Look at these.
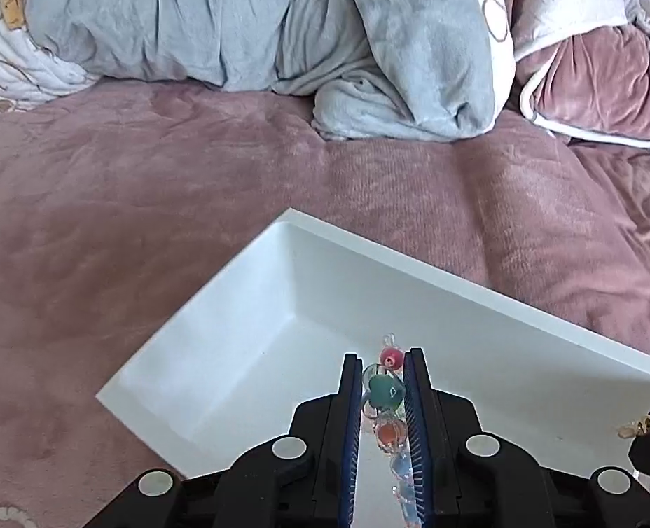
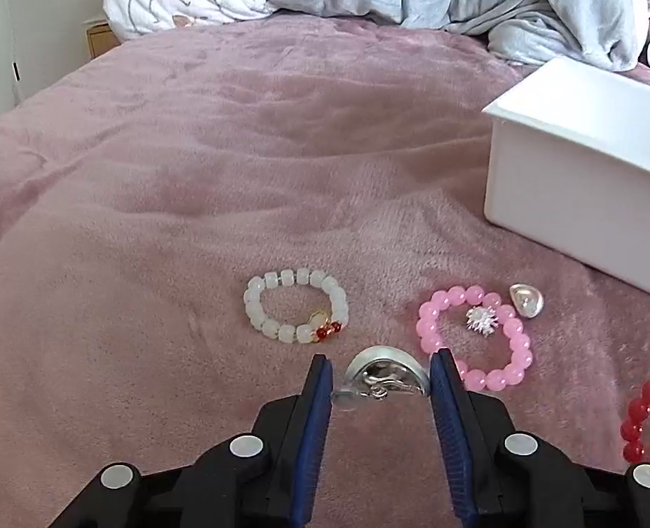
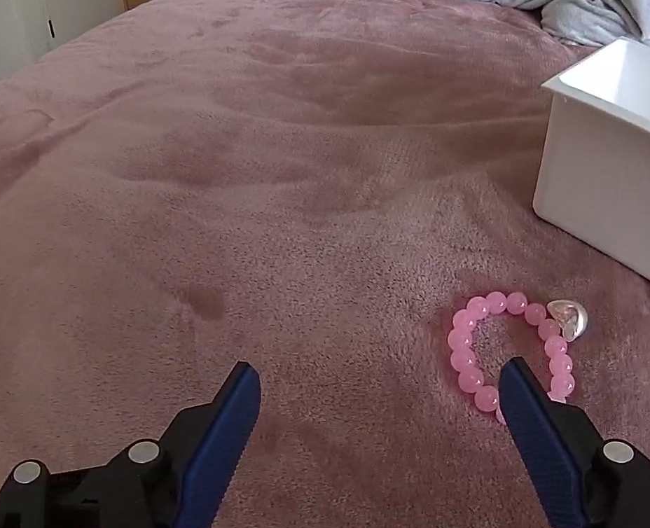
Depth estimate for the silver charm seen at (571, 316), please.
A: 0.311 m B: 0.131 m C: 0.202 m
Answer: C: 0.202 m
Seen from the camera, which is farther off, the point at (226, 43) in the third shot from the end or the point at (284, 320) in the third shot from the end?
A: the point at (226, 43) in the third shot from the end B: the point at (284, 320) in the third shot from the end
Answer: A: the point at (226, 43) in the third shot from the end
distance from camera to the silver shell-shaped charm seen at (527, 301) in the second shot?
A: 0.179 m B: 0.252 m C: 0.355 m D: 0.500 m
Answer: B: 0.252 m
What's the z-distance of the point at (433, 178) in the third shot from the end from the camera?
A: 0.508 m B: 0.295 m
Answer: A: 0.508 m
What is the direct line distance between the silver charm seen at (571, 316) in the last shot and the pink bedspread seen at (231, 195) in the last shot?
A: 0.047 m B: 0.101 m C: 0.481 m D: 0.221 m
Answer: D: 0.221 m
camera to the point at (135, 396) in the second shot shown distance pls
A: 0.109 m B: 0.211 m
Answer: B: 0.211 m
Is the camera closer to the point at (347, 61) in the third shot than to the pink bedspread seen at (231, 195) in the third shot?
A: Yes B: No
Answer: B: No
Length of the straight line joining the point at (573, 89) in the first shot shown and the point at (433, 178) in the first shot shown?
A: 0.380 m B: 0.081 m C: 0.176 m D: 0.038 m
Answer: A: 0.380 m
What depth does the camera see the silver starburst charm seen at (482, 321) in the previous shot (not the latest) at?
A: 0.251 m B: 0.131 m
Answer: A: 0.251 m
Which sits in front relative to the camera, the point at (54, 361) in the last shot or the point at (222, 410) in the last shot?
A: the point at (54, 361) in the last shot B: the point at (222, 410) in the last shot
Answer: B: the point at (222, 410) in the last shot
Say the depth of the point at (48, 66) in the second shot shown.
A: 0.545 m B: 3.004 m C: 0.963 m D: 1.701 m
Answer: D: 1.701 m
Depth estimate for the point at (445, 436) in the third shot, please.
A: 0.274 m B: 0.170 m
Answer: B: 0.170 m
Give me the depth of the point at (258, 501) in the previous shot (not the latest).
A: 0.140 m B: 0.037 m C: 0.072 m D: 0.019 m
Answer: C: 0.072 m
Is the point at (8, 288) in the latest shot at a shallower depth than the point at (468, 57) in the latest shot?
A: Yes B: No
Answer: A: Yes
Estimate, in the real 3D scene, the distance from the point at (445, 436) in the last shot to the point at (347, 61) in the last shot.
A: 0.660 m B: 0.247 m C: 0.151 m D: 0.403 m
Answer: D: 0.403 m
